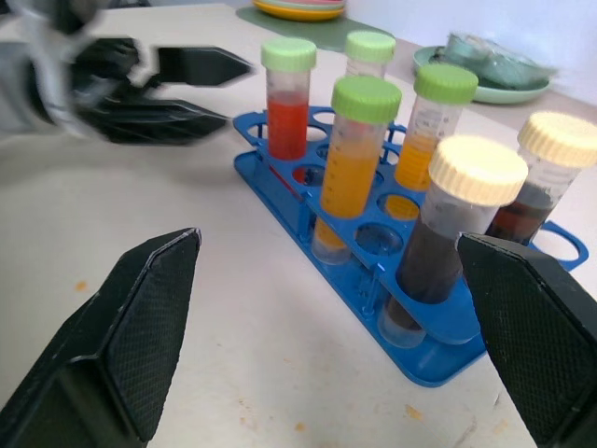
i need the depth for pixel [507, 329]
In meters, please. 0.076 m
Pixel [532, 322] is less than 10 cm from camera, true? Yes
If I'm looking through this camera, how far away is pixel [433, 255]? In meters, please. 0.159 m
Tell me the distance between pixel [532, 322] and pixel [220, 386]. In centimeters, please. 15.5 cm
